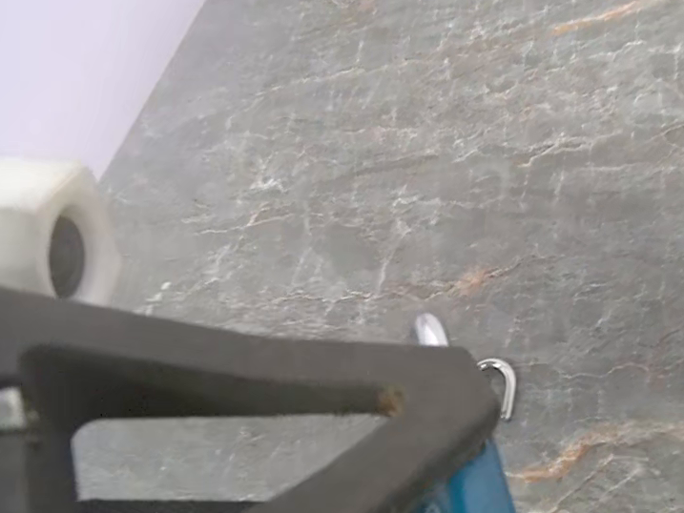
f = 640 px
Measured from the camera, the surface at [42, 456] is 8.9 cm away.
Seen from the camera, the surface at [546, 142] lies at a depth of 36.5 cm.
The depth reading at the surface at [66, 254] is 17.0 cm.
